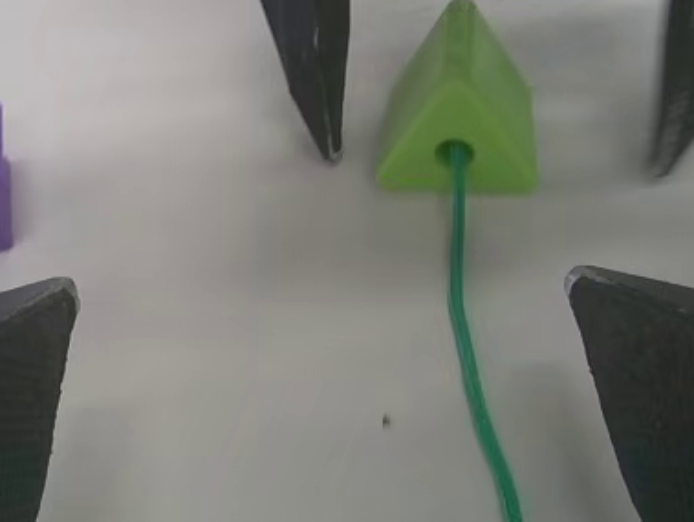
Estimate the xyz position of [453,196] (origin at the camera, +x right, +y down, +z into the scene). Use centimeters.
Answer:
(2.1, -1.3, 15.1)

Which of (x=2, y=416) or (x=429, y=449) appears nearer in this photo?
(x=2, y=416)

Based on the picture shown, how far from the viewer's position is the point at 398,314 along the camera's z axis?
13.4 centimetres

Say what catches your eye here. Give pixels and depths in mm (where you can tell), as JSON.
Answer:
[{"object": "wedge", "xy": [462, 105], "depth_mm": 138}, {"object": "lace", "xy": [458, 268]}]

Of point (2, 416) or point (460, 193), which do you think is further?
point (460, 193)

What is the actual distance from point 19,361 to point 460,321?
78mm

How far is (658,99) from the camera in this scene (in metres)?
0.142

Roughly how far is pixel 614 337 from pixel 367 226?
0.063m

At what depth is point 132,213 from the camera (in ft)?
0.514

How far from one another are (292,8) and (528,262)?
0.068 metres

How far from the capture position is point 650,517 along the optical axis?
0.284 feet

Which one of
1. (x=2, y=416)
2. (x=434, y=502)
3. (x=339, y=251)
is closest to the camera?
(x=2, y=416)

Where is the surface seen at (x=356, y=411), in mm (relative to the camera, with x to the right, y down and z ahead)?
(1, 25, 122)

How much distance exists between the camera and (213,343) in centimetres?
13.3

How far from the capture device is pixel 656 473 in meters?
0.086

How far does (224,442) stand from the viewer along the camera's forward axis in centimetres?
12.1

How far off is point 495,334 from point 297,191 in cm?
5.3

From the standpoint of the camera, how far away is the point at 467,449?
0.384 feet
